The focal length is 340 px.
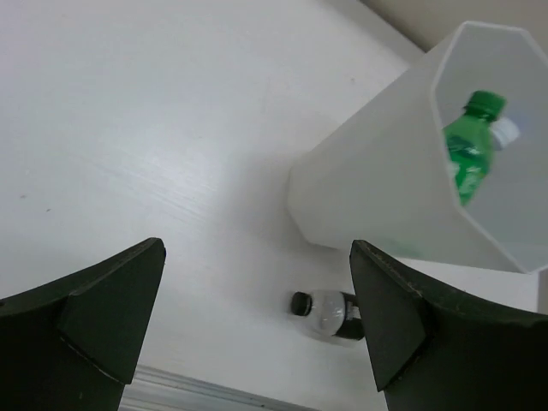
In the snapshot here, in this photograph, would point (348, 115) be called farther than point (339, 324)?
Yes

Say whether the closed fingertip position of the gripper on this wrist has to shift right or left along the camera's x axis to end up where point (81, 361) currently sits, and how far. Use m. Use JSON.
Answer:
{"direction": "left", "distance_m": 0.043}

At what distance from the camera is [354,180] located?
0.337m

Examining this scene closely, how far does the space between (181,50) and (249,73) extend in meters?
0.102

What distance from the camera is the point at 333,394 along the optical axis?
486 mm

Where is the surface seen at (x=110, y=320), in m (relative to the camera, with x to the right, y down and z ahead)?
(-0.048, 0.034, 0.102)

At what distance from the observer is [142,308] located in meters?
0.126

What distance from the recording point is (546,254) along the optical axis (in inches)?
11.25

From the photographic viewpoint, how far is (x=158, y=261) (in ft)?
0.479

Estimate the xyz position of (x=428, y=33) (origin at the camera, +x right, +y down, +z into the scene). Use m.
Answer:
(0.320, -0.347, 0.660)

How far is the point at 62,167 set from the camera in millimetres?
387

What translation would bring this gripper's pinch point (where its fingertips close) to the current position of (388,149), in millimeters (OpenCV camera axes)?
(108, -67, 136)

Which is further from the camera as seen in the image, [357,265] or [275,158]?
[275,158]

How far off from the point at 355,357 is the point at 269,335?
5.99 inches

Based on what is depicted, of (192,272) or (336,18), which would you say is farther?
(336,18)

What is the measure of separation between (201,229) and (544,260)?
0.358 m

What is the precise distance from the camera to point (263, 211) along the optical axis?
483mm

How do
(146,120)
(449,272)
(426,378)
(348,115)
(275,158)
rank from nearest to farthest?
(426,378) < (146,120) < (275,158) < (348,115) < (449,272)

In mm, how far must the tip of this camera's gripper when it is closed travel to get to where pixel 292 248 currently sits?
349

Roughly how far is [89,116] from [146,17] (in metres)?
0.162

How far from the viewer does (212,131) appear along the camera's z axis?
46.9 centimetres

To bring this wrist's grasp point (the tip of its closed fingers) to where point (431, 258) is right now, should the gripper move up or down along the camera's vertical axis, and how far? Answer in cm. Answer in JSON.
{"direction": "down", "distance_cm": 2.9}

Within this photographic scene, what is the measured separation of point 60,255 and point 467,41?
1.506ft

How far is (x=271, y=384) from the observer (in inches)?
17.72

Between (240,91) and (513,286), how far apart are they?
68.1 cm

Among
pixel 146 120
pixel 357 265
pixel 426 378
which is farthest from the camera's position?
pixel 146 120

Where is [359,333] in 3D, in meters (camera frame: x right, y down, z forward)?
(0.124, 0.169, 0.454)
